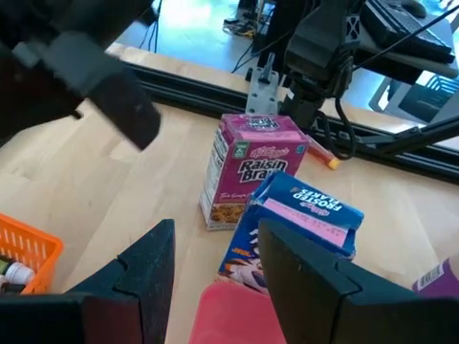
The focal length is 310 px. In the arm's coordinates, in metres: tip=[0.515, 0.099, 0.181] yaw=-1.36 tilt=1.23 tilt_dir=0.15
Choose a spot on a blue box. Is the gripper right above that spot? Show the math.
Blue box: at (303, 215)
Going straight down, the gripper lands: below the image
Offset right in the image ≈ 0.077 m
Offset up in the image ≈ 0.068 m
Image right, in the arm's axes = (cos(yaw), sin(yaw)) = (cos(-1.36), sin(-1.36)) = (0.209, -0.978)
Image up, in the arm's axes = (-sin(yaw), cos(yaw)) = (0.978, 0.209)
Move = offset right * image right + offset up * image up = 0.077 * (0.209, -0.978) + 0.068 * (0.978, 0.209) = (0.083, -0.061) m
Target = tip + move = (0.515, 0.099) + (0.083, -0.061) = (0.598, 0.038) m
Length of the move = sqrt(0.083^2 + (-0.061)^2) = 0.103 m
Lined up (within 0.02 m)? 0.103 >= 0.02, so no
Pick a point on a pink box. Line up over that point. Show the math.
Pink box: at (251, 167)
Going straight down, the gripper lands: below the image
Offset right in the image ≈ 0.061 m
Offset up in the image ≈ 0.146 m
Image right, in the arm's axes = (cos(yaw), sin(yaw)) = (cos(-1.36), sin(-1.36)) = (0.209, -0.978)
Image up, in the arm's axes = (-sin(yaw), cos(yaw)) = (0.978, 0.209)
Move = offset right * image right + offset up * image up = 0.061 * (0.209, -0.978) + 0.146 * (0.978, 0.209) = (0.156, -0.029) m
Target = tip + move = (0.515, 0.099) + (0.156, -0.029) = (0.671, 0.070) m
Length of the move = sqrt(0.156^2 + (-0.029)^2) = 0.159 m
Lined up before moving (within 0.02 m)? 0.159 >= 0.02, so no
